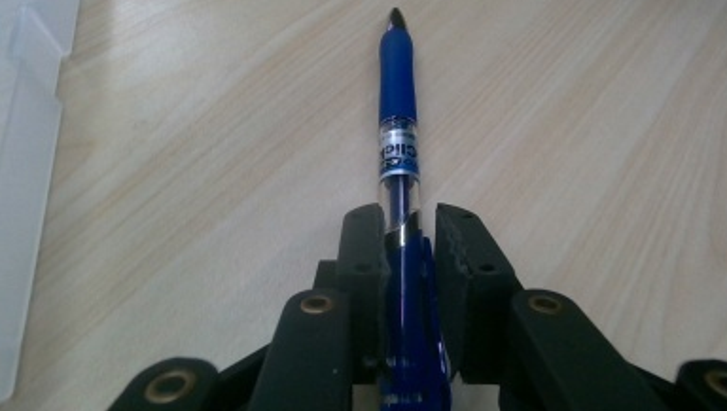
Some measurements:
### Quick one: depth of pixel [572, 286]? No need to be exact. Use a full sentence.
The distance between the lens and pixel [572, 286] is 11 cm.

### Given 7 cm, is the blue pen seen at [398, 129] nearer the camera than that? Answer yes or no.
No

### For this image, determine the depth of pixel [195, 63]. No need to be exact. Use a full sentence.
From where the picture was taken, pixel [195, 63] is about 14 cm away.

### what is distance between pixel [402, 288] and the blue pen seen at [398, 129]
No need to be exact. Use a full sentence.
In the real scene, pixel [402, 288] and the blue pen seen at [398, 129] are separated by 4 cm, point to point.

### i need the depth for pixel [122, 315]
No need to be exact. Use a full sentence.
Pixel [122, 315] has a depth from the camera of 10 cm.

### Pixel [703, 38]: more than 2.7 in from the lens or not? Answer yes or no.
Yes

